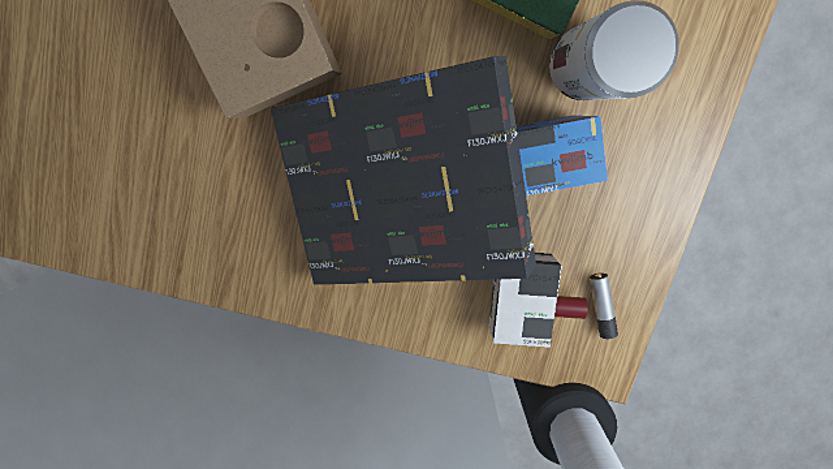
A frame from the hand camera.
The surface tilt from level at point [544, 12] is 0°.
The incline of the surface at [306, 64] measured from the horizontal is 0°.
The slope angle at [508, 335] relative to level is 0°.
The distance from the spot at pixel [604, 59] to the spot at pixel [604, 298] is 10 inches.
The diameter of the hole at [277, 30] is 2 inches.
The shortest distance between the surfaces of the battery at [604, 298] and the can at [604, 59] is 7 inches.
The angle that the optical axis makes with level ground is 77°.
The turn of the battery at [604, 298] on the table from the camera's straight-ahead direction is 18°.
